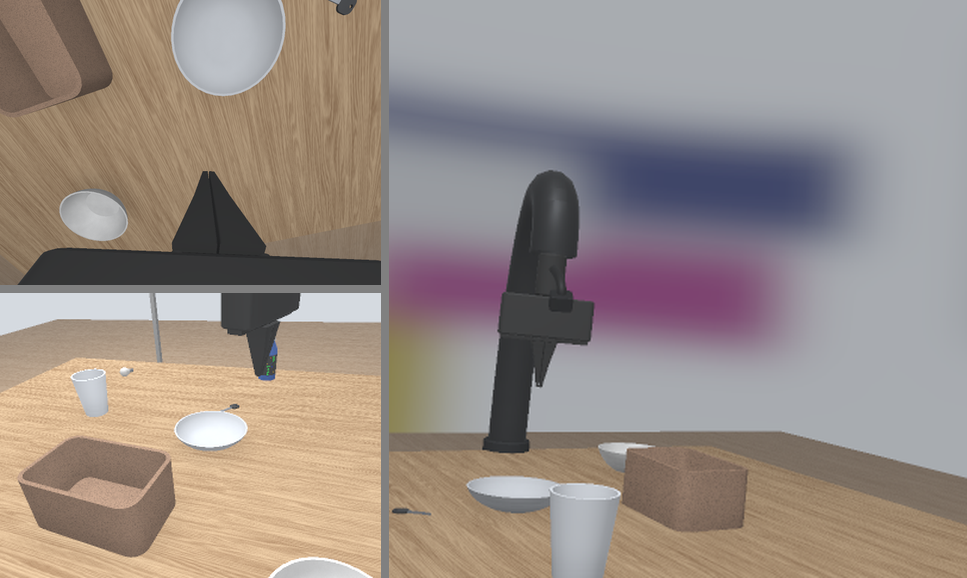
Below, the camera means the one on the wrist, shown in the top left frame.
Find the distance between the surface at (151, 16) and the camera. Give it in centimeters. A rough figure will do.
roughly 23 centimeters
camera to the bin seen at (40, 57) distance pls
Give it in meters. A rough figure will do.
roughly 0.26 meters
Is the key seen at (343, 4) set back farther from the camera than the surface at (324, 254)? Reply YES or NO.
NO
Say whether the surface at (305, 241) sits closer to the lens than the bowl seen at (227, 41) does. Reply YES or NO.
NO
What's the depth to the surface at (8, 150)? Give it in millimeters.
roughly 325 millimeters
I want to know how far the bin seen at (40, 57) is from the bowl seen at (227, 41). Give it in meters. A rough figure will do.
roughly 0.26 meters
